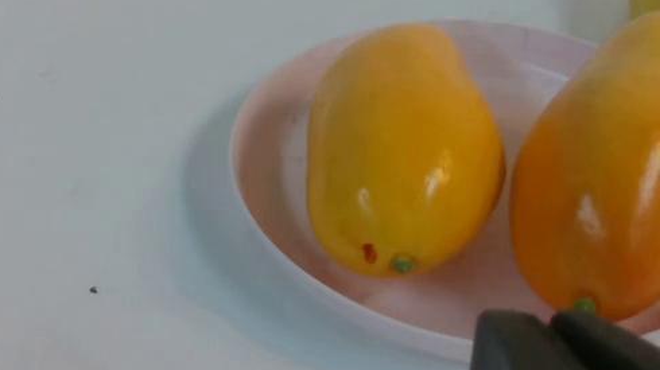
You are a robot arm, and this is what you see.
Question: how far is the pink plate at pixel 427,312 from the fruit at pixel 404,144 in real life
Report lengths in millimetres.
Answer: 61 millimetres.

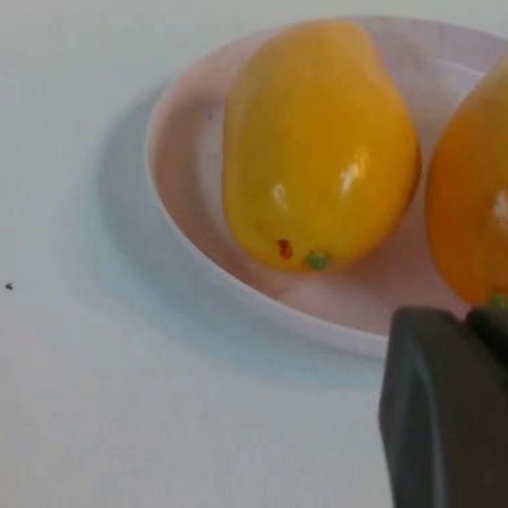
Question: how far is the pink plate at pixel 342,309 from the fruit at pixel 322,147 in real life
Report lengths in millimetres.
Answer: 60 millimetres.

